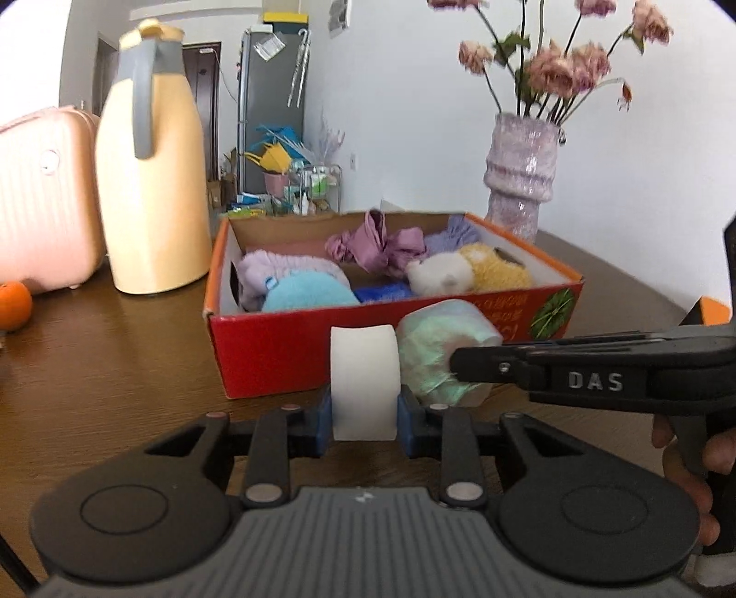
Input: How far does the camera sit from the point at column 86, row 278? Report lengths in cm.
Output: 33.3 cm
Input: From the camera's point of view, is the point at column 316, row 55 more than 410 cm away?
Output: no
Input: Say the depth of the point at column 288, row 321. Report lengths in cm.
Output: 19.9 cm
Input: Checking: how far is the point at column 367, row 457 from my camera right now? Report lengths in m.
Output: 0.192 m
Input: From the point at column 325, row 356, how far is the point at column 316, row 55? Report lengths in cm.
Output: 275.9 cm
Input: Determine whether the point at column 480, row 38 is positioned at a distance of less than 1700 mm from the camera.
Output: yes
